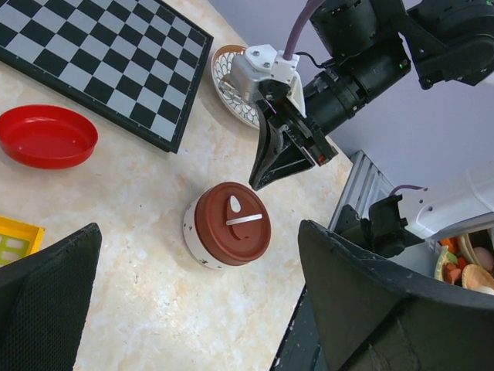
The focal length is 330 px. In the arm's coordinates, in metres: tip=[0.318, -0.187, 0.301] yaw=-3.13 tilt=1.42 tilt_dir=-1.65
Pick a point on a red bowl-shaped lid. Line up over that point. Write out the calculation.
Red bowl-shaped lid: at (47, 135)
Spot straight below the gripper: (76, 317)
Gap right in the picture ≈ -0.078 m
Gap up in the picture ≈ 0.210 m
Picture right, in the arm's axes = (cos(yaw), sin(yaw)) = (cos(-3.13), sin(-3.13)) = (-1.000, -0.012)
Picture up, in the arm's axes = (-sin(yaw), cos(yaw)) = (0.012, -1.000)
Move = gap right × picture right + gap up × picture up = -0.078 × (-1.000, -0.012) + 0.210 × (0.012, -1.000) = (0.081, -0.209) m
New position = tip + move = (0.318, -0.187) + (0.081, -0.209) = (0.399, -0.396) m
Distance to move = √(0.081² + (-0.209)²) = 0.224 m
Lined up before the move (within 0.02 m)? 0.224 ≥ 0.02, so no
